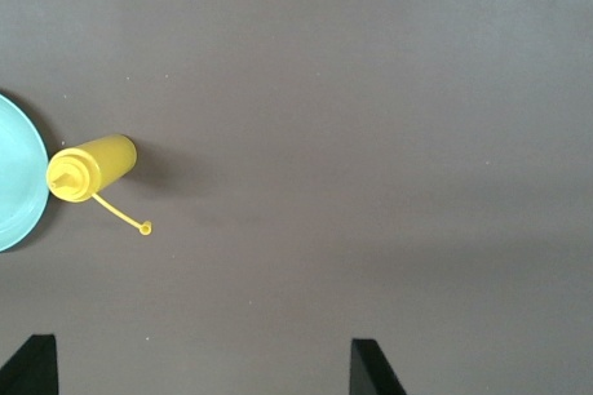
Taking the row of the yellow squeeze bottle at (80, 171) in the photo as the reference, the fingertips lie below it.
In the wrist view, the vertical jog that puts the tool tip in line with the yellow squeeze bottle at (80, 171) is 0.027 m up.
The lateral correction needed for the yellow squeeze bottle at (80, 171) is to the left.
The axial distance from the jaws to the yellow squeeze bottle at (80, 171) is 0.264 m.
